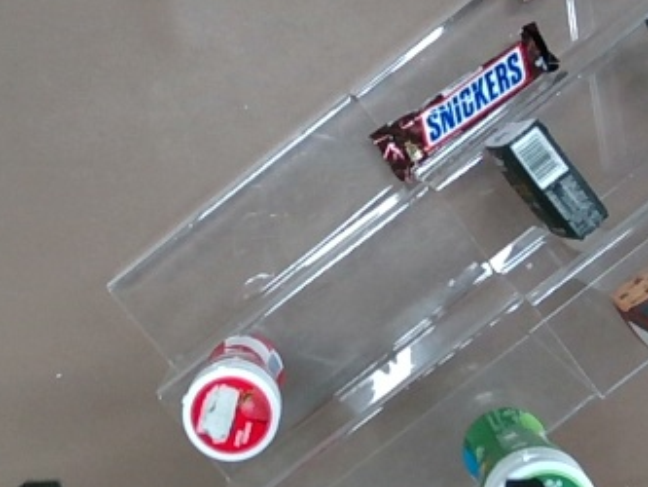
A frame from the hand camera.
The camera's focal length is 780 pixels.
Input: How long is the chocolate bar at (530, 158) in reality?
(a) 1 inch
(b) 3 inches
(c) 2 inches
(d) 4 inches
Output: (b)
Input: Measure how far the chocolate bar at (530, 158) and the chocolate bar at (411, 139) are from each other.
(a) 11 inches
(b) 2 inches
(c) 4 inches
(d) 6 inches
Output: (c)
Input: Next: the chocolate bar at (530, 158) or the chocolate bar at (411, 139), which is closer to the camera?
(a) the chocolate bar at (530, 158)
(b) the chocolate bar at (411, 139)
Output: (a)
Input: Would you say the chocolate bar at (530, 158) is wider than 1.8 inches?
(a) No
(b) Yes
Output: (a)
